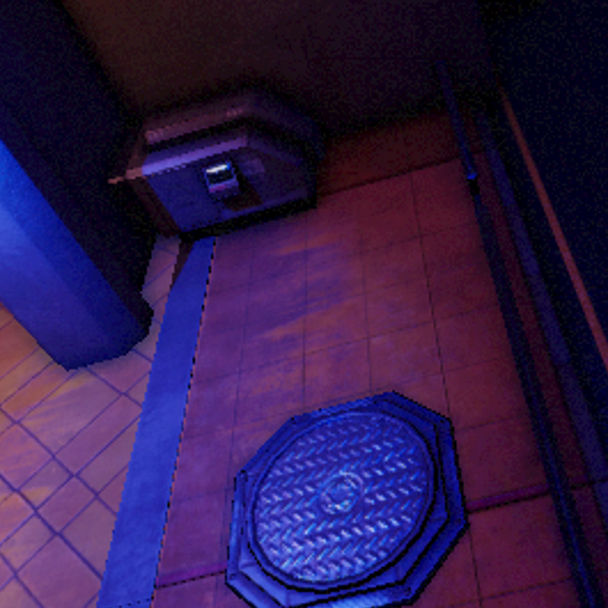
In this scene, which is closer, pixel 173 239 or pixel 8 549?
pixel 8 549

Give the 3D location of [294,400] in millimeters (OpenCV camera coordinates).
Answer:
(-33, 934, 7358)

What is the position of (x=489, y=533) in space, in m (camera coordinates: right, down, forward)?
(1.46, 1.77, 5.58)

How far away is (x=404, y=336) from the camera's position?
291 inches

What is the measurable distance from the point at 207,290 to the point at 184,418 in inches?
76.3

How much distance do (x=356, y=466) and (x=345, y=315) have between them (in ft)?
6.65

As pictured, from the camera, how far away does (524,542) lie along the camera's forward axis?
5415 mm

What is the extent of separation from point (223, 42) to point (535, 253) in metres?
5.05

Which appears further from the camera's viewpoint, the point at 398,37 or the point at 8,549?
the point at 398,37

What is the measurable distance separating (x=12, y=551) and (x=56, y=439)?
1238 mm

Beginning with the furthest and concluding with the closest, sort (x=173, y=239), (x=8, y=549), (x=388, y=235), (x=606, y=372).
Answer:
1. (x=173, y=239)
2. (x=388, y=235)
3. (x=8, y=549)
4. (x=606, y=372)

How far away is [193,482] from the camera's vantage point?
7.11m

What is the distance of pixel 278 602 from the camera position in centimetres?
581

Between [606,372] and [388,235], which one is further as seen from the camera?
[388,235]

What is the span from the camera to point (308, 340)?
310 inches

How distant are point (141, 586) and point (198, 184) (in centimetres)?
470

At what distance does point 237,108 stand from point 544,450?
6.18m

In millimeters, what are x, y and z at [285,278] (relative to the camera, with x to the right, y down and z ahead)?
(-150, -308, 8779)

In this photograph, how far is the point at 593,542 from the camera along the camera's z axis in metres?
5.19

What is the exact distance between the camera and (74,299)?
8.27m

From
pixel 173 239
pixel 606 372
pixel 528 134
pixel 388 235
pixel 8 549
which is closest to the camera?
pixel 606 372

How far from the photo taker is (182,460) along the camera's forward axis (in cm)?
737

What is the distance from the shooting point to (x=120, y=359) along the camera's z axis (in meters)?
8.83
